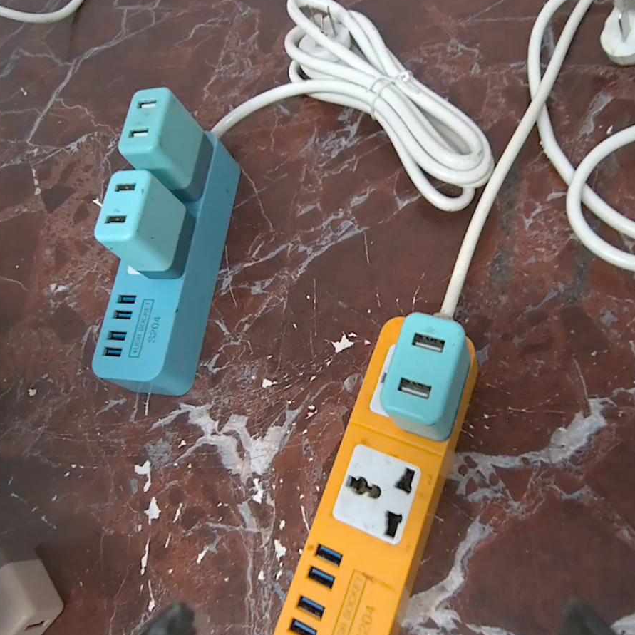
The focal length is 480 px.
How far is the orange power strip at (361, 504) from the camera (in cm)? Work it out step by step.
True size ≈ 5.2 cm
Edge pixels: (324, 491), (430, 528)
Apparent size = √((430 − 324)² + (528 − 491)²) = 112 px
Depth = focal length × true size ÷ apparent size = 480 × 5.2 ÷ 112 = 22.3 cm
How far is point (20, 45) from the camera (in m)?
0.45
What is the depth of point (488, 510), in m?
0.24
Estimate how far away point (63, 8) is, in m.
0.43
